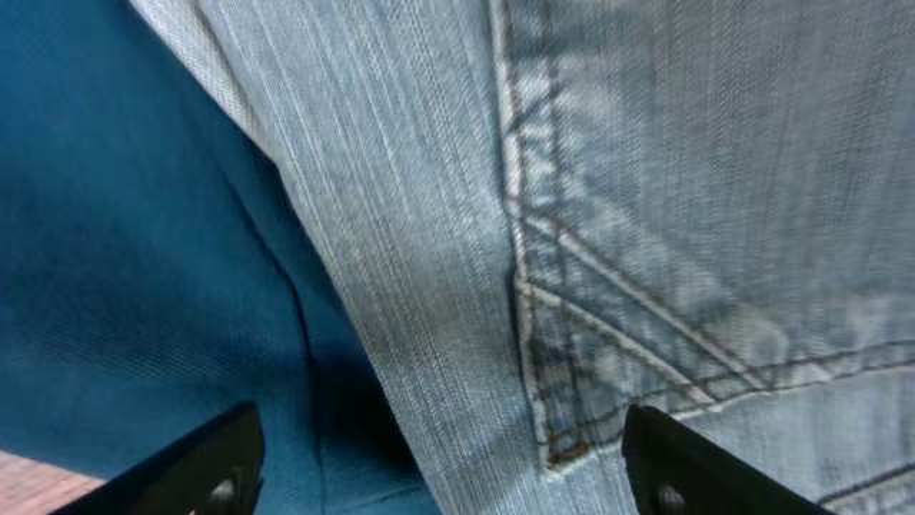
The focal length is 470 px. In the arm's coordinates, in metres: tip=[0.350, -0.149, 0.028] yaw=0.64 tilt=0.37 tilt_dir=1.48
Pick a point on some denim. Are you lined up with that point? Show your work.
Denim: at (598, 179)
Going straight down, the gripper lands at: (449, 419)
Gap right in the image ≈ 0.023 m
Gap up in the image ≈ 0.050 m
Image right, in the arm's axes = (cos(yaw), sin(yaw)) = (cos(0.64), sin(0.64)) = (0.802, 0.597)
Image up, in the arm's axes = (-sin(yaw), cos(yaw)) = (-0.597, 0.802)
Move = gap right × image right + gap up × image up = 0.023 × (0.802, 0.597) + 0.050 × (-0.597, 0.802) = (-0.011, 0.054) m
New position = tip + move = (0.350, -0.149) + (-0.011, 0.054) = (0.339, -0.095) m
Distance to move = √((-0.011)² + 0.054²) = 0.055 m
Lined up (within 0.02 m)? 0.055 ≥ 0.02, so no
